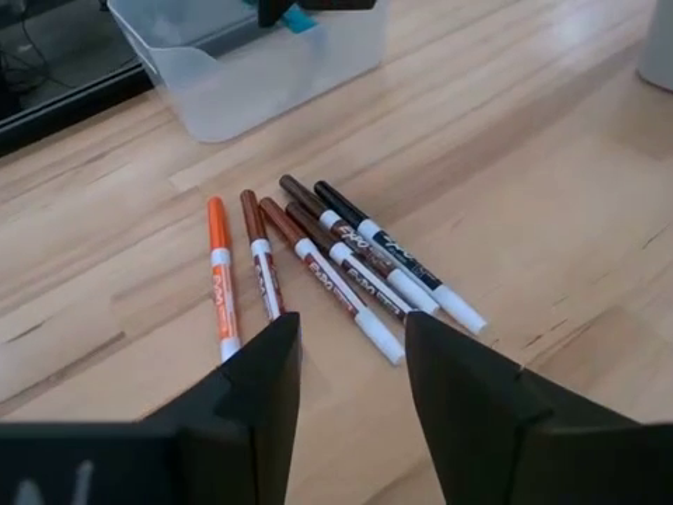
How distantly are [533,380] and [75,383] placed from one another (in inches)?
9.43

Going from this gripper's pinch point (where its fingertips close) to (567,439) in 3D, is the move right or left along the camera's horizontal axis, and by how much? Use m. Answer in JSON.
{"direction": "right", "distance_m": 0.020}

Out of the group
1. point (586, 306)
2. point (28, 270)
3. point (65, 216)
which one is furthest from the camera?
point (65, 216)

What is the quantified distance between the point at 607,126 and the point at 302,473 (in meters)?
0.291

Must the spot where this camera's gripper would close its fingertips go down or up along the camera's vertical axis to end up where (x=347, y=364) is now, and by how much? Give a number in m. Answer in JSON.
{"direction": "down", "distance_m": 0.035}

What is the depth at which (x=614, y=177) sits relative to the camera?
0.283 metres

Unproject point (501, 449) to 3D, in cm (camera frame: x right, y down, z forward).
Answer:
(2.3, 2.8, 6.4)

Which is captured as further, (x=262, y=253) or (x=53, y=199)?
(x=53, y=199)

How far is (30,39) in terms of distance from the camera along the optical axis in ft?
8.451

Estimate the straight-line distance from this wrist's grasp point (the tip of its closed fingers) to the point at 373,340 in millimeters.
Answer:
122

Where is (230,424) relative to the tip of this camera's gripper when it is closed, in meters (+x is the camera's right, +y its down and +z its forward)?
(-0.019, 0.002, -0.052)

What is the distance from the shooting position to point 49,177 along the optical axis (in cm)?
34.8

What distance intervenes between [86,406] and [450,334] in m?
0.211

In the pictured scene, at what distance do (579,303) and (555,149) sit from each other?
119 millimetres

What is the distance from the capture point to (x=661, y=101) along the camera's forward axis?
321 millimetres

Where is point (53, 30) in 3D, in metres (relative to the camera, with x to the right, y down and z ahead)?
(-1.695, -1.333, 2.630)

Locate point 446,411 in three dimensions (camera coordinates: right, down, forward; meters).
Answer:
(0.020, 0.029, 0.082)

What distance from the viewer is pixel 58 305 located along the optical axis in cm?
26.7

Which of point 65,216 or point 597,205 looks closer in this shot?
point 597,205

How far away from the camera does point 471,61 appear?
1.251 ft

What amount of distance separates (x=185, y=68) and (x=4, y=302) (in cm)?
19.0

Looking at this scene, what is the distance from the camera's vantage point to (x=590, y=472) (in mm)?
46

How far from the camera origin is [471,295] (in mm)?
243

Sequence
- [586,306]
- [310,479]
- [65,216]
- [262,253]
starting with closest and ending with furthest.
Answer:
[310,479] < [586,306] < [262,253] < [65,216]

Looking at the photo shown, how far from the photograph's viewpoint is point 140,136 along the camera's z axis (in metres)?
0.369

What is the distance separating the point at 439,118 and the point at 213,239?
0.613ft

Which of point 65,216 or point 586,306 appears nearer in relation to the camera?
point 586,306
